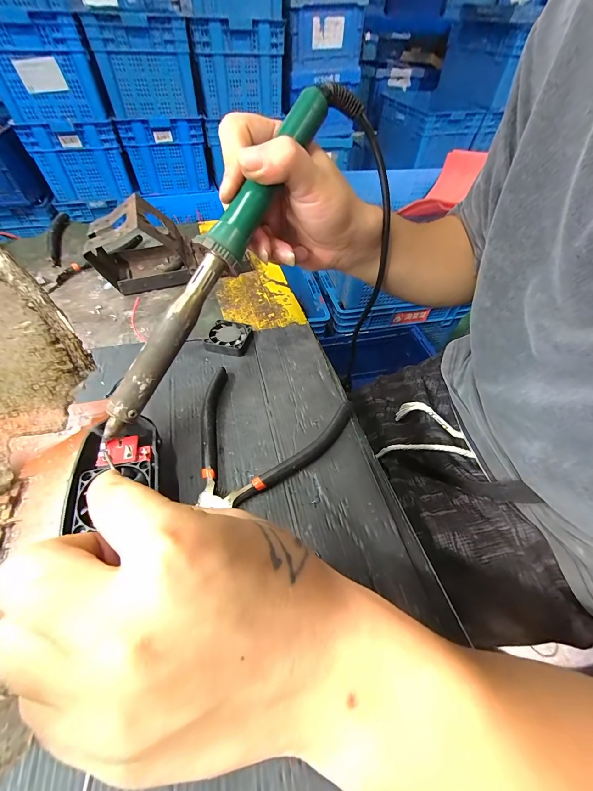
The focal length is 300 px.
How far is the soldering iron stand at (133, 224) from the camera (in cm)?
35.7
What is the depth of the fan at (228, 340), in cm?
30.9
